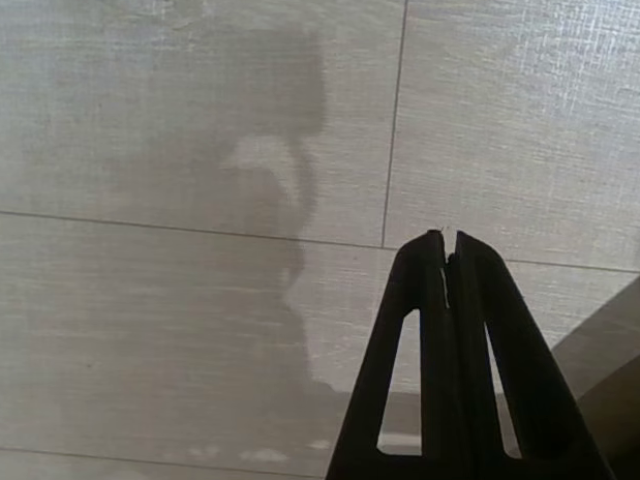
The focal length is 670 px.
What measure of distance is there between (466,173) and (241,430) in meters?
0.256

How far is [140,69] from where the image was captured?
16.72 inches

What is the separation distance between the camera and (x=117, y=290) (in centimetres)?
47.9

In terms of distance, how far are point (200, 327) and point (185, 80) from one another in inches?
6.65

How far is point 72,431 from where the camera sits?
526mm

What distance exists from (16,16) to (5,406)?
0.283 meters

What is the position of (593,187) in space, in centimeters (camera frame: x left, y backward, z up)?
(-17.6, -41.6, 3.4)

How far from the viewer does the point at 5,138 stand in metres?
0.450

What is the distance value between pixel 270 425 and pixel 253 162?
0.658ft

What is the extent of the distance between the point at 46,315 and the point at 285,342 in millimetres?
171

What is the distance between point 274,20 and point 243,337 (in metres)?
0.214

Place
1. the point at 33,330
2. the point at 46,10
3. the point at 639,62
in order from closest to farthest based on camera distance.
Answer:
the point at 639,62
the point at 46,10
the point at 33,330

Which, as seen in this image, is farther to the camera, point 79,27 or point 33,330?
point 33,330

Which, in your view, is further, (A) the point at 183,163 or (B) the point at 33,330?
(B) the point at 33,330

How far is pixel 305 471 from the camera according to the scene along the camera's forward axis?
1.690ft

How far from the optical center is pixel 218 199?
448 mm

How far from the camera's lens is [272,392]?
1.621ft

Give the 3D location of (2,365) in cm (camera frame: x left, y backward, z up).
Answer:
(23.2, -51.2, -9.3)

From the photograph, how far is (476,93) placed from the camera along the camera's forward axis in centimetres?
40.5

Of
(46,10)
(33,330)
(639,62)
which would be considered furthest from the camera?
(33,330)

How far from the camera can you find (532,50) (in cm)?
39.3

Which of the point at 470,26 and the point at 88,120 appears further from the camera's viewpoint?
the point at 88,120

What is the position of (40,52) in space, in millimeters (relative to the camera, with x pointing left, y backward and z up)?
(166, -429, 112)
